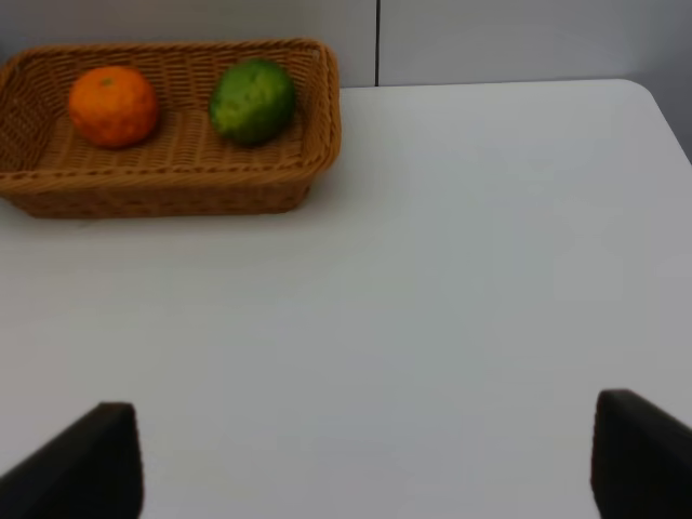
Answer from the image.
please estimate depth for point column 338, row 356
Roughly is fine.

45 centimetres

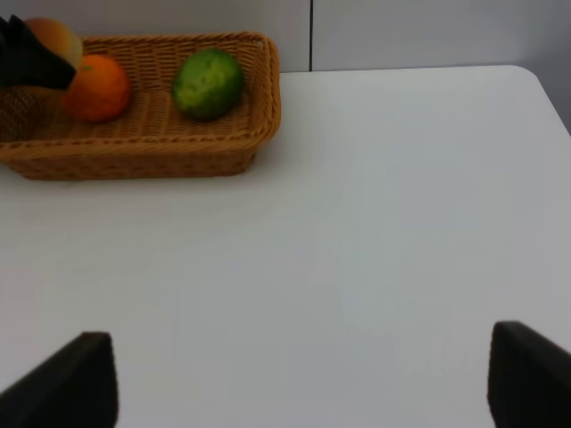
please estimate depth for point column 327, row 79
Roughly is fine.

68 centimetres

